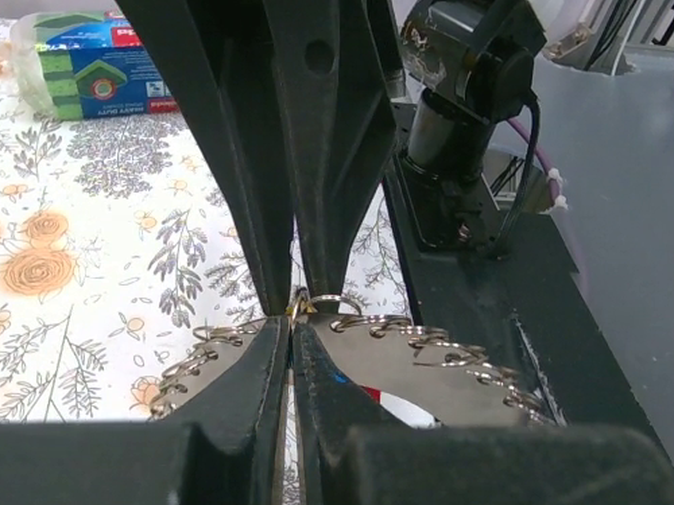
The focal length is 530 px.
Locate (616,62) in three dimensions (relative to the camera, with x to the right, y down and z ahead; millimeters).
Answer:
(331, -225, 656)

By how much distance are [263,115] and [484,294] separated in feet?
0.79

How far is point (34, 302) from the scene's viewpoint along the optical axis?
0.30 m

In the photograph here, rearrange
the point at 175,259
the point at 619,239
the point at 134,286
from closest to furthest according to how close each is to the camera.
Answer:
1. the point at 134,286
2. the point at 175,259
3. the point at 619,239

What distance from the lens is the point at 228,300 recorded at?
12.67 inches

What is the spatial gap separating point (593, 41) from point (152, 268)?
59.0 cm

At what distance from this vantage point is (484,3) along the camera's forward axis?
1.127 ft

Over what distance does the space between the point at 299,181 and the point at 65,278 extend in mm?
228

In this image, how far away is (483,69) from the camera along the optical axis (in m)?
0.34

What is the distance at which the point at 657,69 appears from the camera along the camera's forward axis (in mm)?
686

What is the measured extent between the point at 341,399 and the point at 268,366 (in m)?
0.02

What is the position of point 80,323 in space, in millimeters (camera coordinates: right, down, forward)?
(-148, 41, 293)

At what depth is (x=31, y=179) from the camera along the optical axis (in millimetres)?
375

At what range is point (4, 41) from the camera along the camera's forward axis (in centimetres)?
51.7

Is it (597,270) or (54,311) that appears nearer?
(54,311)

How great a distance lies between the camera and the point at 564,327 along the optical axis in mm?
349

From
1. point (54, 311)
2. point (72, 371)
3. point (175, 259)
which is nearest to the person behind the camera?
point (72, 371)

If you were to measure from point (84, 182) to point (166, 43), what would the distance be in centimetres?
27.6

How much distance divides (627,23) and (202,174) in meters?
0.53

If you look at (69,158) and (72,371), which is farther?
(69,158)

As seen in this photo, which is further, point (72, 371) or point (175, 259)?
point (175, 259)

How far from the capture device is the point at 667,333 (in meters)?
0.36

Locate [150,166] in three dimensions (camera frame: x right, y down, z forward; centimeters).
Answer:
(-14.6, -6.8, 40.6)
